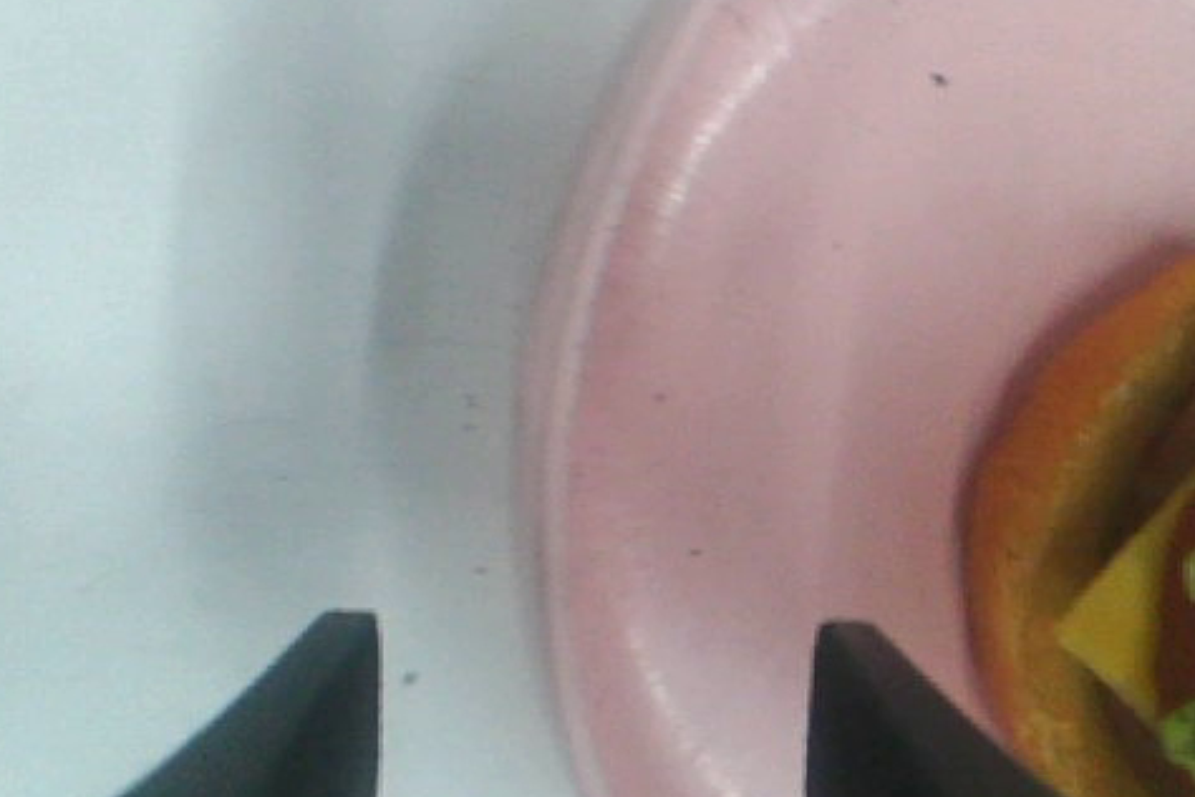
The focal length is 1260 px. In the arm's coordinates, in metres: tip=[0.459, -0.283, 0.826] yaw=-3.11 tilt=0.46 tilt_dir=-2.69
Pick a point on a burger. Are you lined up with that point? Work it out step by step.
Burger: pixel (1191, 525)
Going straight down, the gripper lands at: (401, 514)
Error right in the image ≈ 0.103 m
Error up in the image ≈ 0.000 m
Image right, in the arm's axes = (cos(yaw), sin(yaw)) = (cos(-3.11), sin(-3.11)) = (-1.000, -0.032)
Image up, in the arm's axes = (-sin(yaw), cos(yaw)) = (0.032, -1.000)
Move = error right * image right + error up * image up = 0.103 * (-1.000, -0.032) + 0.000 * (0.032, -1.000) = (-0.103, -0.003) m
New position = tip + move = (0.459, -0.283) + (-0.103, -0.003) = (0.356, -0.286) m
Distance to move = sqrt((-0.103)^2 + (-0.003)^2) = 0.103 m
Lined up (within 0.02 m)? 0.103 >= 0.02, so no
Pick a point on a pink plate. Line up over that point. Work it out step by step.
Pink plate: pixel (1004, 61)
Going straight down, the gripper lands at: (401, 514)
Error right in the image ≈ 0.102 m
Error up in the image ≈ 0.067 m
Image right, in the arm's axes = (cos(yaw), sin(yaw)) = (cos(-3.11), sin(-3.11)) = (-1.000, -0.032)
Image up, in the arm's axes = (-sin(yaw), cos(yaw)) = (0.032, -1.000)
Move = error right * image right + error up * image up = 0.102 * (-1.000, -0.032) + 0.067 * (0.032, -1.000) = (-0.100, -0.070) m
New position = tip + move = (0.459, -0.283) + (-0.100, -0.070) = (0.359, -0.353) m
Distance to move = sqrt((-0.100)^2 + (-0.070)^2) = 0.122 m
Lined up before the move (within 0.02 m)? 0.122 >= 0.02, so no
